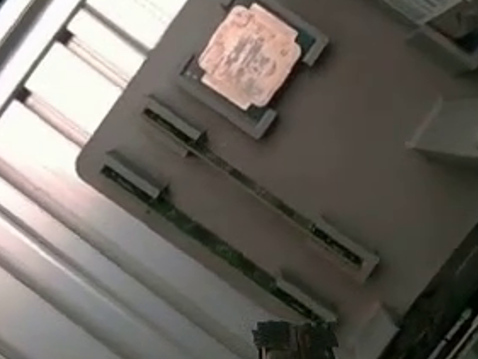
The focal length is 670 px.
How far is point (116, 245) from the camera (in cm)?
36.9
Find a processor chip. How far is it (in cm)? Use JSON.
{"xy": [247, 62], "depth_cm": 34.6}
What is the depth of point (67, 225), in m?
0.372
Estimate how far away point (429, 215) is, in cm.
35.6
